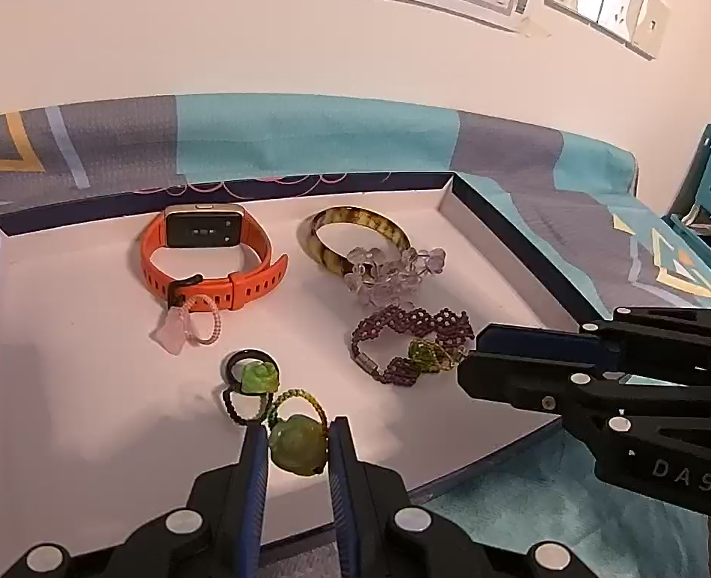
The picture puts the shallow white tray at pixel column 51, row 401 at a depth of 15 cm.
The camera's distance to the green bead at pixel column 249, row 379 comes out to 17 cm.
The scene depth at pixel column 278, row 393 is 18 cm.
The 3D distance between the green bead at pixel column 249, row 379 and the shallow white tray at pixel column 51, row 401 comes to 8 cm.
